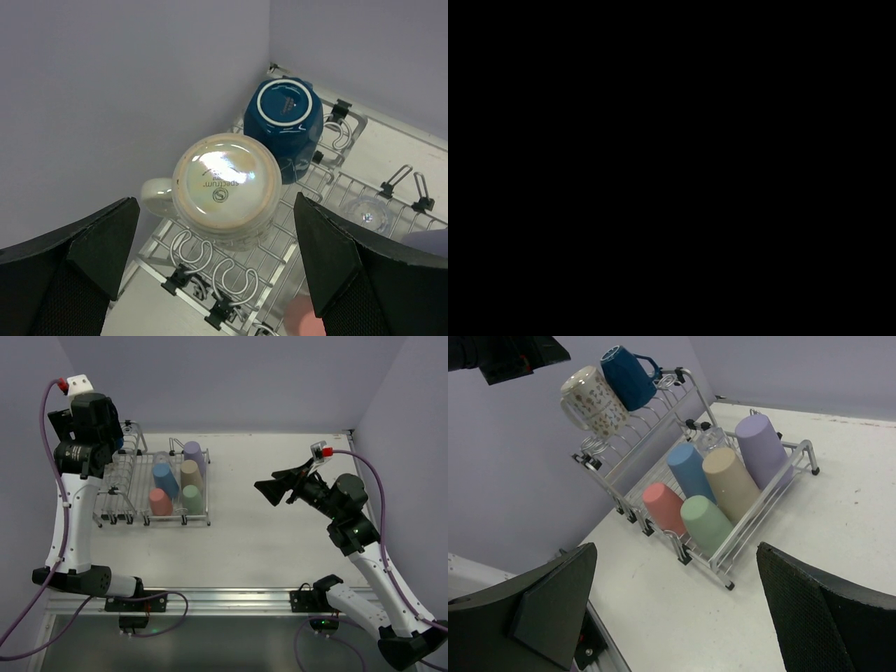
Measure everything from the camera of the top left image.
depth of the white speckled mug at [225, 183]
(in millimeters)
Approximately 208 mm.
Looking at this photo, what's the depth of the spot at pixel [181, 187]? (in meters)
Somewhere near 0.210 m.
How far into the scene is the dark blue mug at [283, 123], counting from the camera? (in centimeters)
22.8 cm.
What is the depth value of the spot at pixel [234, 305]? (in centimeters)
It's about 28.2 cm away.
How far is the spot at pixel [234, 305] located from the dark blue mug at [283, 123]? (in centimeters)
Around 19.2 cm, point to point.
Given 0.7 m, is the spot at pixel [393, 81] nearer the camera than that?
Yes
